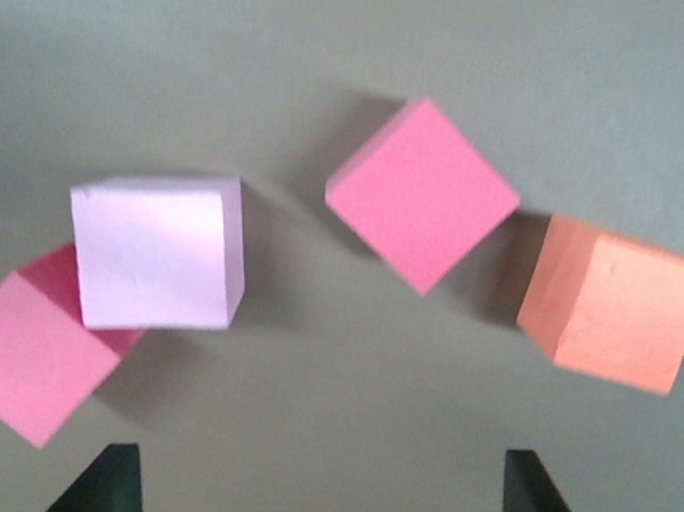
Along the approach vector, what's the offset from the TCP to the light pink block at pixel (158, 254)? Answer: 10.2 centimeters
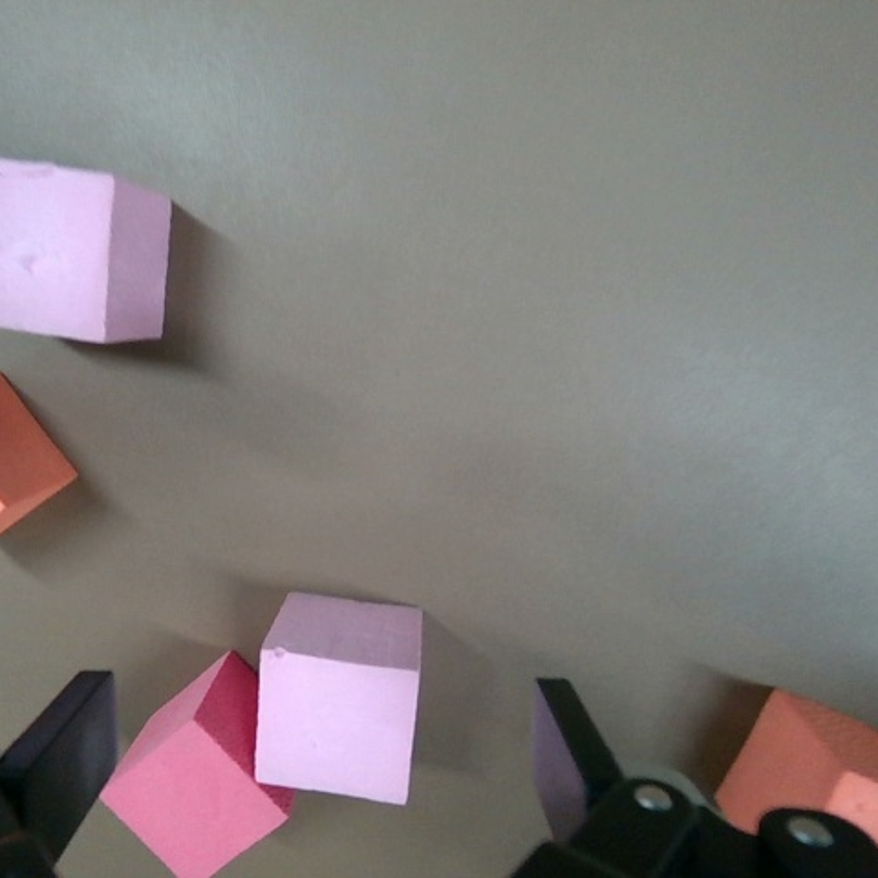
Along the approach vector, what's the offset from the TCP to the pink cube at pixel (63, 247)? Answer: 10.4 centimeters
